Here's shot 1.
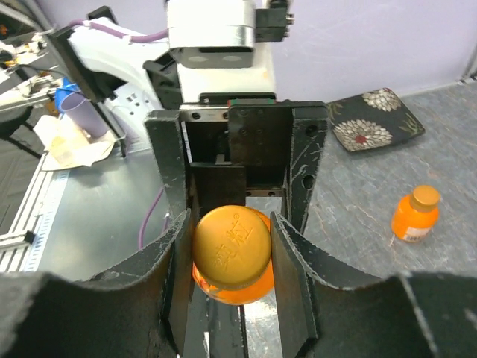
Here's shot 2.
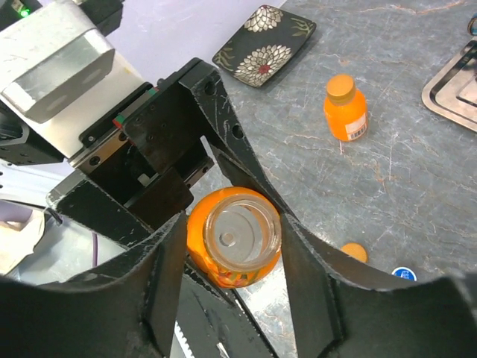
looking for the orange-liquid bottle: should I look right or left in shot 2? right
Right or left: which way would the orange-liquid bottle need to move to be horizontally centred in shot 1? left
